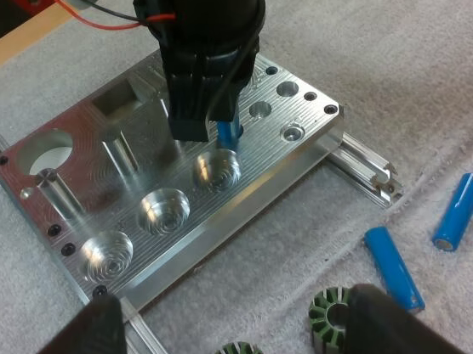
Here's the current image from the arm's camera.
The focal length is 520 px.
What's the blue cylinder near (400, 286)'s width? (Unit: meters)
About 0.018 m.
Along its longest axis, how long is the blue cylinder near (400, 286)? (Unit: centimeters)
About 6.5 cm.
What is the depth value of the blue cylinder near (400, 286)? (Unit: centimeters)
Roughly 36.1 cm from the viewpoint.
